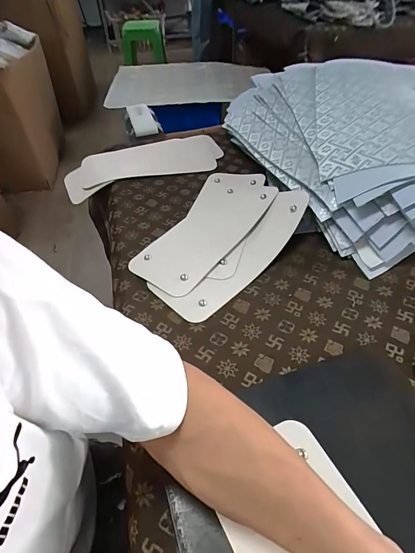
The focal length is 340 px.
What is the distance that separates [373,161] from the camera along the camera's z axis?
1.675 ft

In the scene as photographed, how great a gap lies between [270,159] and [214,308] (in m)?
0.343

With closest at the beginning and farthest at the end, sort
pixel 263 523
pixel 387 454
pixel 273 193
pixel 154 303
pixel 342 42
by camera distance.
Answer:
pixel 263 523
pixel 387 454
pixel 154 303
pixel 273 193
pixel 342 42

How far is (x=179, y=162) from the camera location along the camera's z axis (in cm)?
90.3

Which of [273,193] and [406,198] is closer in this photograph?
[406,198]

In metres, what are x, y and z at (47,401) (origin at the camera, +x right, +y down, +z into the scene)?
(-0.097, 0.075, 0.203)

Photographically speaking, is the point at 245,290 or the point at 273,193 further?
the point at 273,193

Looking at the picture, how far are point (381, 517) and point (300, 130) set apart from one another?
0.601m

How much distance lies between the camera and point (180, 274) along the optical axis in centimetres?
51.2

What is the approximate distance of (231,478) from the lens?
0.848 ft

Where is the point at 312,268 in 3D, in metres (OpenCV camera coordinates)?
(0.165, -0.013, 0.532)

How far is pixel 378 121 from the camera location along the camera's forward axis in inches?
22.80

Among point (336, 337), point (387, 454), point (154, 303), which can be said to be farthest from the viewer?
point (154, 303)

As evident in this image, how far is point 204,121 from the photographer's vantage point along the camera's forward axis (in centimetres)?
153.8

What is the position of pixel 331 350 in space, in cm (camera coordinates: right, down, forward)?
(15.9, 9.5, 43.3)

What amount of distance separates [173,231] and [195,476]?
41.0 cm

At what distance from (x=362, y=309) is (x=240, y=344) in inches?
7.21

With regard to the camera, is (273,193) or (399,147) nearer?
(399,147)

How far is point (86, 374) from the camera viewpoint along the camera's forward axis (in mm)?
218

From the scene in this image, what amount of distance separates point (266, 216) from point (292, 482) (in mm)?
431

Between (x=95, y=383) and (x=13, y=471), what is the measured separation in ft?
0.201

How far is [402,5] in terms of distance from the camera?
176.1 cm

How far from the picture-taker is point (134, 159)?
90.5cm
